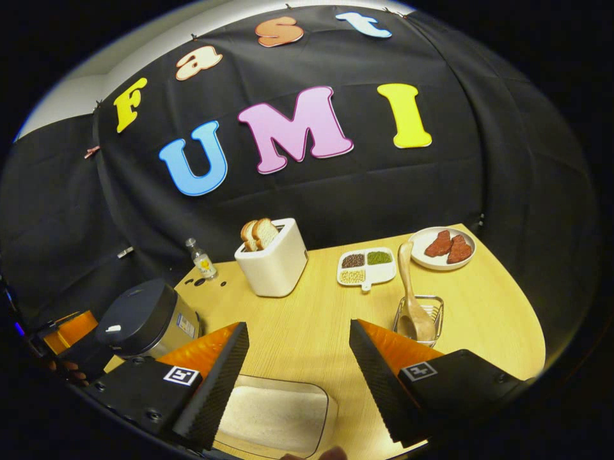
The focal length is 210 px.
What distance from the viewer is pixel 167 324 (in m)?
0.28

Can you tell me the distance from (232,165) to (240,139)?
116mm

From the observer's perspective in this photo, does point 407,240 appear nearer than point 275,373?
No

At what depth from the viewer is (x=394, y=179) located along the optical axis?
0.68 m

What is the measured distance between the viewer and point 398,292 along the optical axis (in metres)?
0.41

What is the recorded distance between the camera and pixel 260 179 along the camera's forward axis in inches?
27.98

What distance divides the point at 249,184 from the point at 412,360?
74.7cm

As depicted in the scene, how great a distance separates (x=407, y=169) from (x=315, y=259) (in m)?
0.49

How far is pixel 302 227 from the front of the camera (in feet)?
2.55

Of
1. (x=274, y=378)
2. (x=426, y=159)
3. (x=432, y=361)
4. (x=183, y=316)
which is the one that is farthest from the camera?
(x=426, y=159)

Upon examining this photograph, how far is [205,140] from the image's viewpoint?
0.65m

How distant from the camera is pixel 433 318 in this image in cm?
25.3

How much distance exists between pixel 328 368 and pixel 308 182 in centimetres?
63.2

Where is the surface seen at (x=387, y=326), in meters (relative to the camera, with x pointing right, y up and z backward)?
(0.156, -0.207, -0.330)

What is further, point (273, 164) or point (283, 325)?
point (273, 164)

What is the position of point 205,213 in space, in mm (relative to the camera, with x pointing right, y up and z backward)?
(-418, 79, -776)

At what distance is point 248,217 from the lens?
774mm

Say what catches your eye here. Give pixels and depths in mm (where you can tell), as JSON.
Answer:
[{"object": "small bottle", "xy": [201, 259], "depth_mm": 651}, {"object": "rice cooker", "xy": [141, 316], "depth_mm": 255}, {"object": "wire chopstick holder", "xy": [428, 308]}, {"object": "white toaster", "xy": [272, 259], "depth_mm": 467}]
